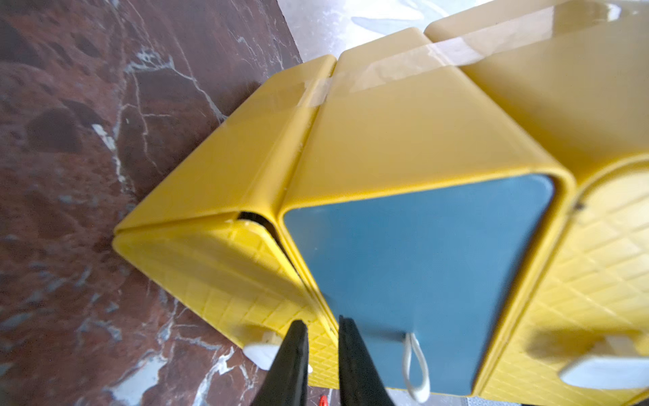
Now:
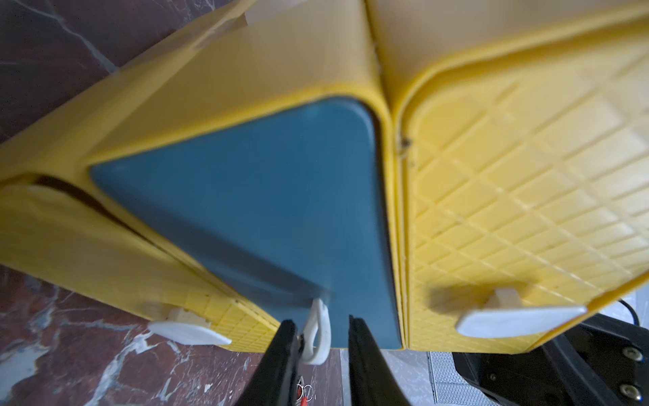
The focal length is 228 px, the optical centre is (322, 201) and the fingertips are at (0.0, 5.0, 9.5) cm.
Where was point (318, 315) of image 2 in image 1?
[413, 350]
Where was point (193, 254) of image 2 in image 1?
[319, 283]
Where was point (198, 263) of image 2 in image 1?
[319, 291]
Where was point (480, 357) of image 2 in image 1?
out of view
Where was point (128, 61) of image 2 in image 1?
[233, 111]
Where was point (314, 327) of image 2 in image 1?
[408, 361]
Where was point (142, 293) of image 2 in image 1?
[249, 315]
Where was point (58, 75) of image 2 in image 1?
[190, 123]
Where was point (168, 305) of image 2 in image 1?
[264, 328]
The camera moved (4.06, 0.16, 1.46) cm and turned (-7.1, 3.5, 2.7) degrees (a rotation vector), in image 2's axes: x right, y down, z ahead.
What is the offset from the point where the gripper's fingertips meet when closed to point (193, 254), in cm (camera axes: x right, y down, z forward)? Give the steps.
Match in image 1: (319, 283)
Lens distortion: small
With the camera's turn undone = (319, 283) rotated by (7.1, -3.5, -2.7) degrees = (308, 253)
Parallax in x = 308 - 193 = 115 px
Pixels from centre = 308 - 322 = -14 px
Depth = (focal length * move right - pixels from centre * move ahead) / parallax = (228 * 4.06 - (-14) * 1.46) / 115 = (925.68 - (-20.44)) / 115 = 946.12 / 115 = 8.2 cm
Right of the camera = (x - centre x) * depth / focal length = (193 - 322) * 8.2 / 228 = -4.6 cm
Down from the camera = (y - centre y) * depth / focal length = (254 - 201) * 8.2 / 228 = 1.9 cm
From the fingertips = (right, down, depth) - fingertips = (-4.6, 1.9, 8.2) - (0.0, 5.0, 9.5) = (-4.6, -3.1, -1.3) cm
Would closing now pinch that exact spot? no
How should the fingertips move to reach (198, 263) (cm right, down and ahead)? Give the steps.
Match in image 1: (319, 291)
Lens distortion: small
With the camera's turn undone = (319, 291) rotated by (7.1, -3.5, -2.7) degrees = (309, 260)
Parallax in x = 309 - 198 = 111 px
Pixels from centre = 309 - 322 = -13 px
Depth = (focal length * move right - pixels from centre * move ahead) / parallax = (228 * 4.06 - (-13) * 1.46) / 111 = (925.68 - (-18.98)) / 111 = 944.66 / 111 = 8.5 cm
Right of the camera = (x - centre x) * depth / focal length = (198 - 322) * 8.5 / 228 = -4.6 cm
Down from the camera = (y - centre y) * depth / focal length = (263 - 201) * 8.5 / 228 = 2.3 cm
From the fingertips = (right, down, depth) - fingertips = (-4.6, 2.3, 8.5) - (0.0, 5.0, 9.5) = (-4.6, -2.7, -1.0) cm
Would closing now pinch that exact spot? no
